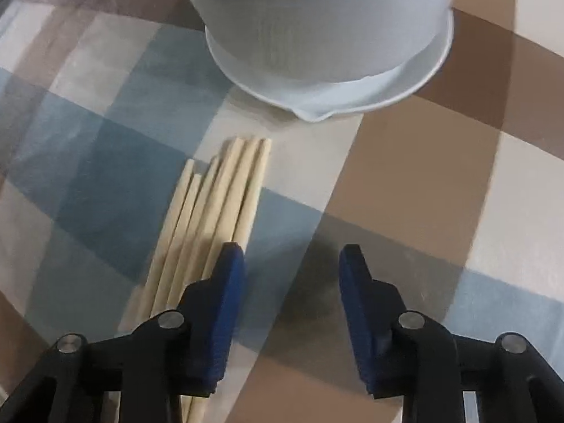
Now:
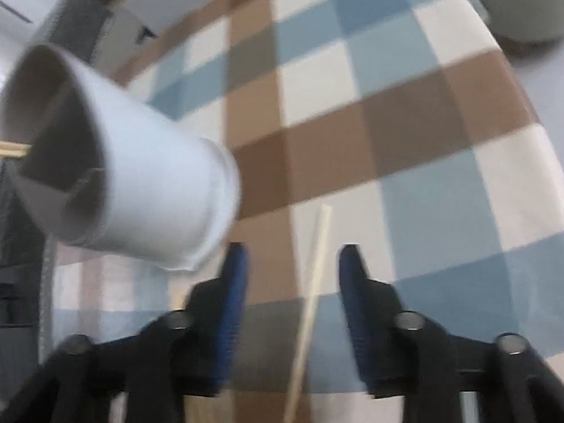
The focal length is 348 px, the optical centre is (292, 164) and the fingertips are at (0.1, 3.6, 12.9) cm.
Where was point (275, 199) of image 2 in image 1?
[487, 107]
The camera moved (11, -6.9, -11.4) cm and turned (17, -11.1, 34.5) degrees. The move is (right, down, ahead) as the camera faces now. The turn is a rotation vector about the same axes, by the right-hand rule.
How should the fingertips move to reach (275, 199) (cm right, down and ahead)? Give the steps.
Same point in image 1: (487, 107)
Lens distortion: significant, but it mostly cancels in the depth
Without the rotation = (487, 107) rotated by (-17, 11.1, -34.5) degrees = (525, 76)
Parallax in x = 525 - 275 = 250 px
Pixels from centre = 525 - 292 = 233 px
Depth = (focal length * move right - pixels from centre * move ahead) / parallax = (348 * 11 - 233 * (-11.4)) / 250 = (3828 - (-2656.2)) / 250 = 6484.2 / 250 = 25.9 cm
Right of the camera = (x - centre x) * depth / focal length = (275 - 292) * 25.9 / 348 = -1.3 cm
Down from the camera = (y - centre y) * depth / focal length = (199 - 164) * 25.9 / 348 = 2.6 cm
From the fingertips = (right, down, depth) - fingertips = (-1.3, 2.6, 25.9) - (0.1, 3.6, 12.9) = (-1.4, -1.0, 13.0) cm
Between the fingers? no
